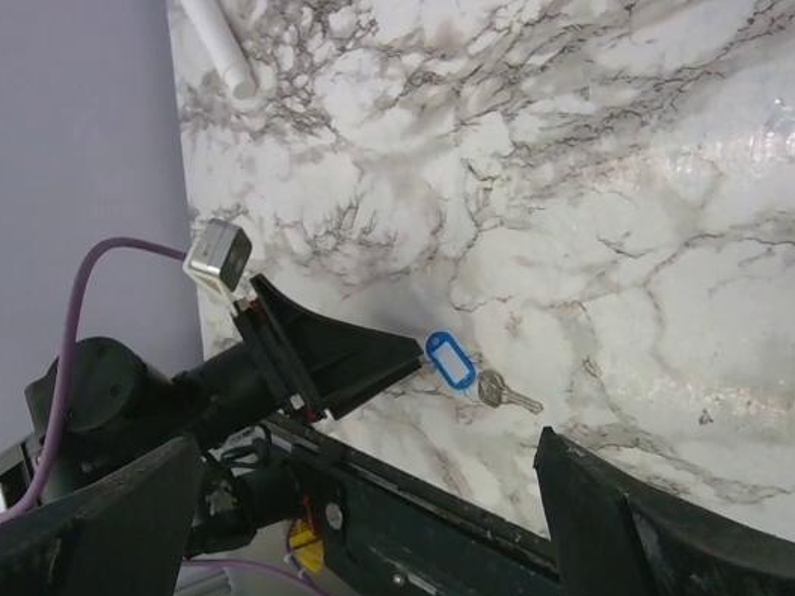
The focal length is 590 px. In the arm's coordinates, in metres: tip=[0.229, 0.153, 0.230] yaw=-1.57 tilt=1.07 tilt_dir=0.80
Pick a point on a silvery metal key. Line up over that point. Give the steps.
Silvery metal key: at (497, 393)
Going straight down, the gripper lands at: (743, 342)
Error right in the picture ~ -0.154 m
Error up in the picture ~ -0.056 m
Picture right, in the arm's axes = (cos(yaw), sin(yaw)) = (cos(-1.57), sin(-1.57)) = (0.001, -1.000)
Picture up, in the arm's axes = (-sin(yaw), cos(yaw)) = (1.000, 0.001)
Move = error right * picture right + error up * picture up = -0.154 * (0.001, -1.000) + (-0.056) * (1.000, 0.001) = (-0.056, 0.154) m
New position = tip + move = (0.229, 0.153) + (-0.056, 0.154) = (0.173, 0.307) m
Distance to move = sqrt((-0.056)**2 + 0.154**2) = 0.164 m
Lined up before moving (within 0.02 m)? 0.164 >= 0.02, so no
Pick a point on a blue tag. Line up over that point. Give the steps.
Blue tag: at (445, 355)
Going straight down, the gripper lands at: (743, 342)
Error right in the picture ~ -0.201 m
Error up in the picture ~ -0.036 m
Picture right, in the arm's axes = (cos(yaw), sin(yaw)) = (cos(-1.57), sin(-1.57)) = (0.001, -1.000)
Picture up, in the arm's axes = (-sin(yaw), cos(yaw)) = (1.000, 0.001)
Move = error right * picture right + error up * picture up = -0.201 * (0.001, -1.000) + (-0.036) * (1.000, 0.001) = (-0.036, 0.201) m
New position = tip + move = (0.229, 0.153) + (-0.036, 0.201) = (0.193, 0.354) m
Distance to move = sqrt((-0.036)**2 + 0.201**2) = 0.204 m
Lined up before moving (within 0.02 m)? 0.204 >= 0.02, so no
